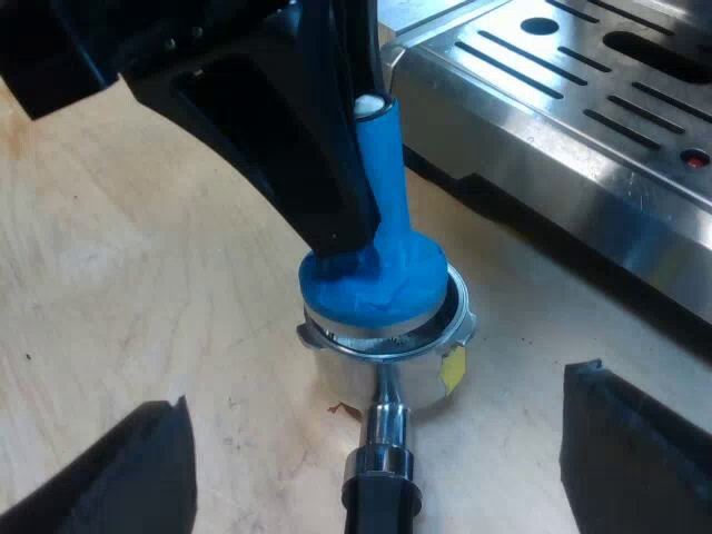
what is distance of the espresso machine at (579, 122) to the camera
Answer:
Somewhere near 0.281 metres.
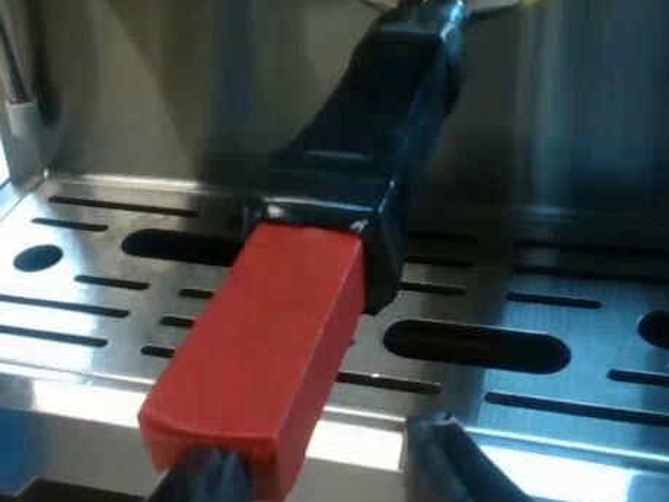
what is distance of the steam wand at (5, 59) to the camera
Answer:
Somewhere near 0.349 metres.
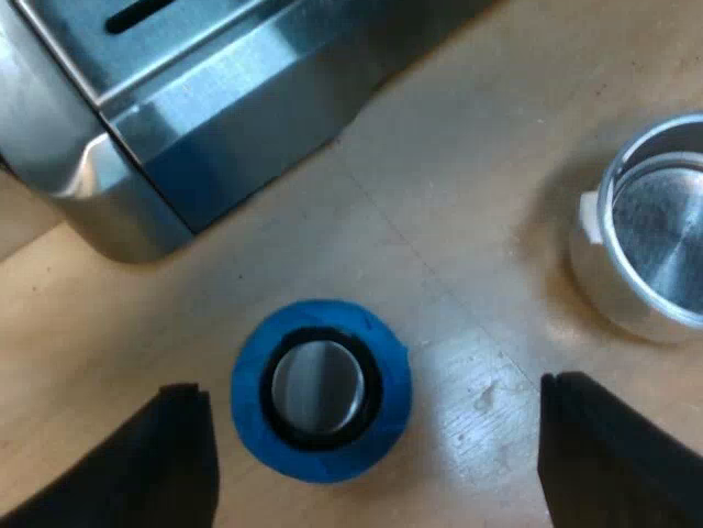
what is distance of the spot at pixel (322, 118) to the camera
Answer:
Somewhere near 0.184 metres.
